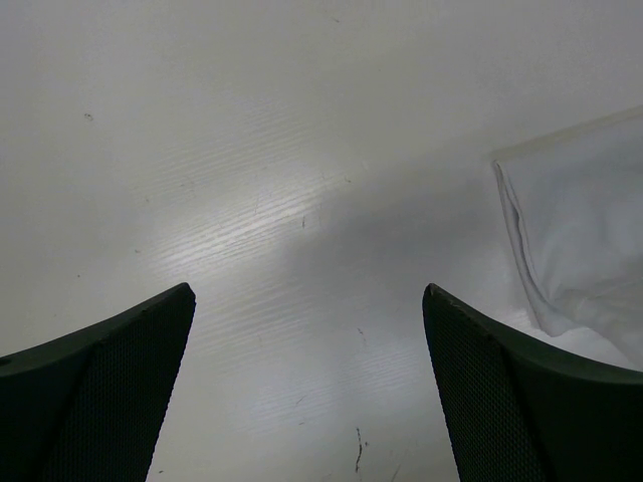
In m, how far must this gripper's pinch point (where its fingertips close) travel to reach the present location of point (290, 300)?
0.182

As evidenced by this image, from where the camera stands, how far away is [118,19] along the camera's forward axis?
0.311 metres

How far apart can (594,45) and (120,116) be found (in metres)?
0.381

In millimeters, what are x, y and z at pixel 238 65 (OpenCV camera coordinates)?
(-66, -142, 312)

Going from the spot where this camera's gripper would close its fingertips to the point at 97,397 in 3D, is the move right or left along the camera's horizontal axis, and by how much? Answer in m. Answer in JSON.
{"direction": "left", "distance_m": 0.043}

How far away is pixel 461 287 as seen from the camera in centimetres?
32.5

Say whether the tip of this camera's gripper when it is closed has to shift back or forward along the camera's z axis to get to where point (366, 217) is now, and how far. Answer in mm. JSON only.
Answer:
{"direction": "forward", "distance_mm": 172}

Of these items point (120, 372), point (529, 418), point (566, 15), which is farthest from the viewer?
point (566, 15)

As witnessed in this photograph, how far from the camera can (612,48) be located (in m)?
0.306

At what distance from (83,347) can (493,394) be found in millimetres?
90

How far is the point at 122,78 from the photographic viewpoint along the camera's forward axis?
1.031 ft

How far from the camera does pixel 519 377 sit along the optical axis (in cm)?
7.4

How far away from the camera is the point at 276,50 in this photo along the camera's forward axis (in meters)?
0.311

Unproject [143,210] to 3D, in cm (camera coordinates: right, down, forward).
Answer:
(-14.7, -2.8, 32.3)

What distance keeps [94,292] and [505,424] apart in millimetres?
339

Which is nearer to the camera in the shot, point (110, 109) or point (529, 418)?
point (529, 418)

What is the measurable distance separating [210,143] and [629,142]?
336 millimetres

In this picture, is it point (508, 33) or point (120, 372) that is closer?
point (120, 372)

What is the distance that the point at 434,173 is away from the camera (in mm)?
317

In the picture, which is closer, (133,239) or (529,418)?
(529,418)

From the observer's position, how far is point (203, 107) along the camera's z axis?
31.6 cm

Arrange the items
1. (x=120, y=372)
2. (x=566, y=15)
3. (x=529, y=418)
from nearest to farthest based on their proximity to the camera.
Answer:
(x=529, y=418), (x=120, y=372), (x=566, y=15)

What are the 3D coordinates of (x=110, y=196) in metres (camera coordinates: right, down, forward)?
(-0.174, -0.040, 0.323)

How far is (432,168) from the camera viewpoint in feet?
1.039

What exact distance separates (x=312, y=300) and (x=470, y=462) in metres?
0.233

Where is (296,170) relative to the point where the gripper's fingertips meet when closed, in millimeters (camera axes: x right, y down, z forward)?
(-14, -77, 169)

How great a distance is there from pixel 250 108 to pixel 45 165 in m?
0.176
